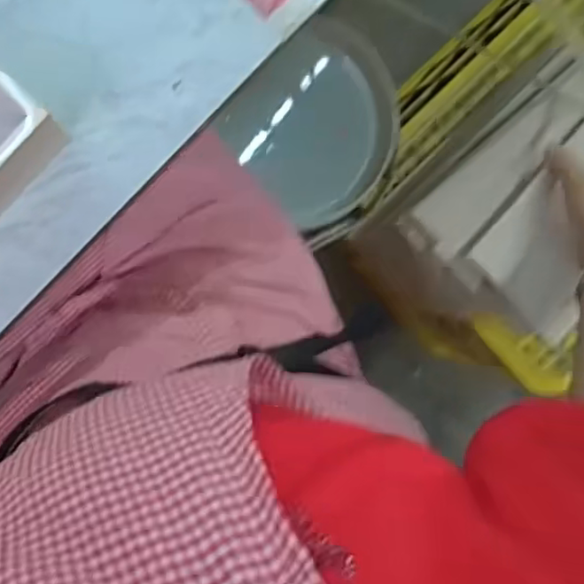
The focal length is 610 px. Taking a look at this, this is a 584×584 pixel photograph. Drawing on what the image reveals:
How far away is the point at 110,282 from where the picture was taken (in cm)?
44.7

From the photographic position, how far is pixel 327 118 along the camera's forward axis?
805 mm

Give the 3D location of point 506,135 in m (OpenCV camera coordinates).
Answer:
(0.217, -0.170, 0.671)

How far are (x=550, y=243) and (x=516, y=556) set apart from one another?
1.544 feet

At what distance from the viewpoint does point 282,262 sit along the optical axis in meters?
0.489

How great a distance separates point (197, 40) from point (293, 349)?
233mm

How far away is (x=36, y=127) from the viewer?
0.296 metres

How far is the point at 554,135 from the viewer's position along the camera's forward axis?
647 mm

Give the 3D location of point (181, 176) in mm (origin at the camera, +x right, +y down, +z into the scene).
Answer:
(-90, -94, 471)

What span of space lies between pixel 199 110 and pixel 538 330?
40.1 cm

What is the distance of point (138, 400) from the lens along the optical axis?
37.4 cm

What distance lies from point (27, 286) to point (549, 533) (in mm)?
314

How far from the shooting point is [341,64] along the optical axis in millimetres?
778

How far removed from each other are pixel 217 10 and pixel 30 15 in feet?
0.416

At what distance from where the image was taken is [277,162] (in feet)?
2.647

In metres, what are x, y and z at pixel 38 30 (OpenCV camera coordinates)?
(-0.166, -0.172, 0.359)

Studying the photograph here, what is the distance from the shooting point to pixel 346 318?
1.209 m
